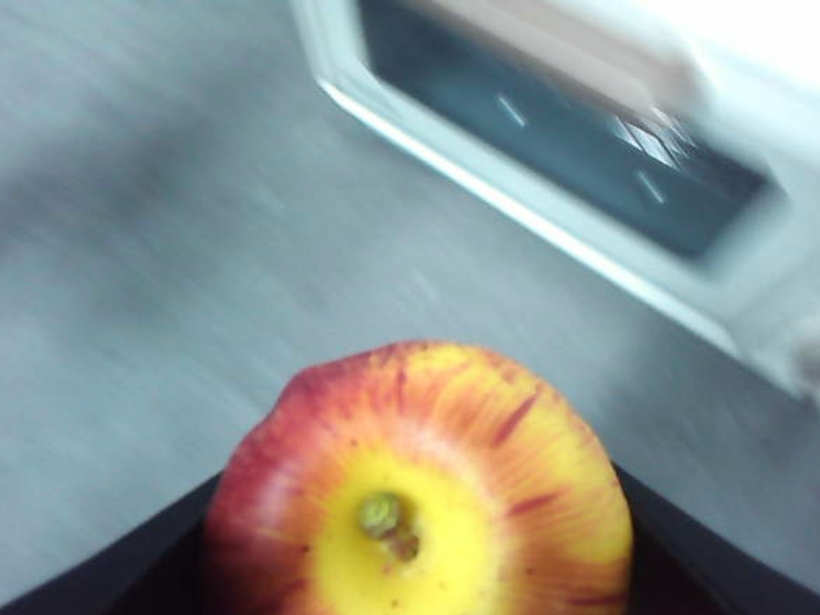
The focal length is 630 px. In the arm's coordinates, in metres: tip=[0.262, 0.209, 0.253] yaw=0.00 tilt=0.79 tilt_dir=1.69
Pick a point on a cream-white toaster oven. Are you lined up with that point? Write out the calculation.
Cream-white toaster oven: at (738, 279)
Where the gripper would land if lowered vertically: (419, 483)
Gap right in the picture ≈ 0.130 m
Gap up in the picture ≈ 0.116 m
Picture right, in the arm's axes = (cos(yaw), sin(yaw)) = (cos(0.00), sin(0.00)) = (1.000, 0.000)
Picture up, in the arm's axes = (-sin(yaw), cos(yaw)) = (0.000, 1.000)
Move = gap right × picture right + gap up × picture up = 0.130 × (1.000, 0.000) + 0.116 × (0.000, 1.000) = (0.130, 0.116) m
New position = tip + move = (0.262, 0.209) + (0.130, 0.116) = (0.392, 0.325) m
Length of the move = √(0.130² + 0.116²) = 0.174 m
Lined up (within 0.02 m)? 0.174 ≥ 0.02, so no
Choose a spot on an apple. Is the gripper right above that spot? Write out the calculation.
Apple: at (417, 508)
Where the gripper would land if lowered vertically: (419, 483)
Gap right in the picture ≈ 0.003 m
Gap up in the picture ≈ -0.010 m
Picture right, in the arm's axes = (cos(yaw), sin(yaw)) = (cos(0.00), sin(0.00)) = (1.000, 0.000)
Picture up, in the arm's axes = (-sin(yaw), cos(yaw)) = (0.000, 1.000)
Move = gap right × picture right + gap up × picture up = 0.003 × (1.000, 0.000) + (-0.010) × (0.000, 1.000) = (0.003, -0.010) m
New position = tip + move = (0.262, 0.209) + (0.003, -0.010) = (0.265, 0.199) m
Length of the move = √(0.003² + (-0.010)²) = 0.010 m
Lined up (within 0.02 m)? 0.010 < 0.02, so yes
